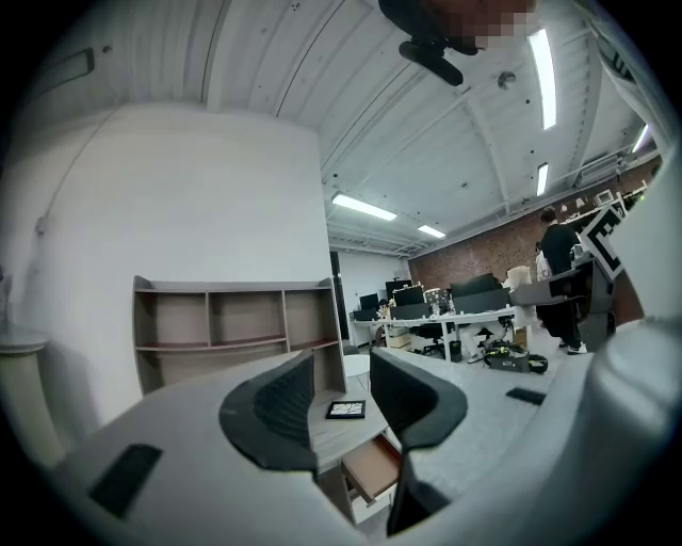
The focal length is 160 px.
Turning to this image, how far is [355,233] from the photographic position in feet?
11.943

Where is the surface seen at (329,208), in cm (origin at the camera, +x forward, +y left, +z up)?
(267.8, 21.2, 105.1)

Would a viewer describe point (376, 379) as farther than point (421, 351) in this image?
No

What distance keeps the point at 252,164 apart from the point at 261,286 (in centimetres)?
80.9

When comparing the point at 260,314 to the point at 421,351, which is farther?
the point at 421,351

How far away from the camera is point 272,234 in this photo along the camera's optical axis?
0.849 meters

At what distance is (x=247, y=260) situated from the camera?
2.427 ft

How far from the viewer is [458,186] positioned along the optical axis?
2426 mm

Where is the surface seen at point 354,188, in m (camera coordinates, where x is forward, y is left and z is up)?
(2.194, -0.178, 1.179)

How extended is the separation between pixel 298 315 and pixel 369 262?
4470 mm

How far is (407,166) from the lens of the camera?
6.597 ft

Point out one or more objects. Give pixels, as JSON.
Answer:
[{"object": "drawer", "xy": [376, 467]}]

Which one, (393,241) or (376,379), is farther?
(393,241)

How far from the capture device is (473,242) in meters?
4.220

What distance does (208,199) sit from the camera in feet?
2.221

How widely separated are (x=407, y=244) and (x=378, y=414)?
490.2 cm

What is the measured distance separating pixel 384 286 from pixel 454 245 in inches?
108.65

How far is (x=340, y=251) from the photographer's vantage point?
4.639 meters
